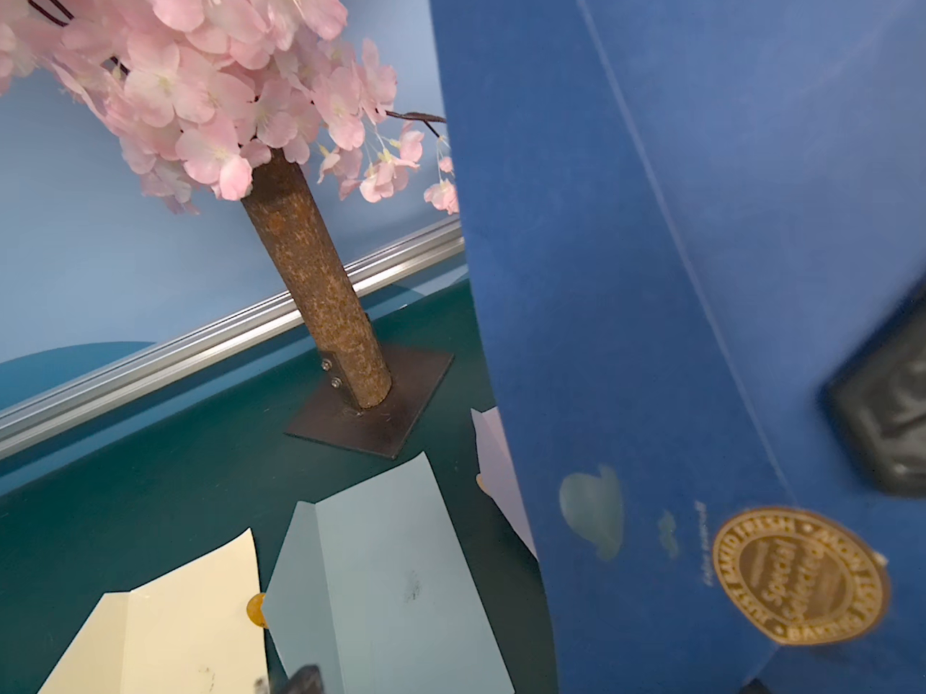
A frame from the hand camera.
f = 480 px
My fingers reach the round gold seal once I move 4 cm right, 4 cm up and 1 cm back.
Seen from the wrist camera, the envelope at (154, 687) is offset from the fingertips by 27 cm left.
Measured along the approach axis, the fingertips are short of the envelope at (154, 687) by 17 cm.
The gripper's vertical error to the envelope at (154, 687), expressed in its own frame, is 25 cm down.
